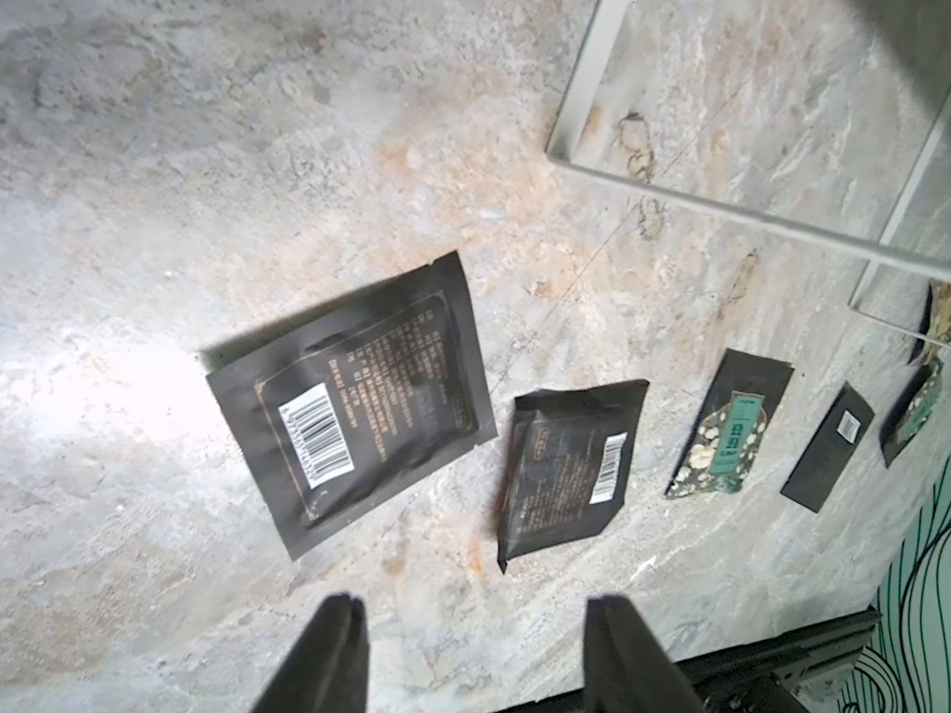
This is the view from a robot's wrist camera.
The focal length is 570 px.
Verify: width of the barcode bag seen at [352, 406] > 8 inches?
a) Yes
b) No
b

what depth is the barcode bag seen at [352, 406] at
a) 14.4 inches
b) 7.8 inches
b

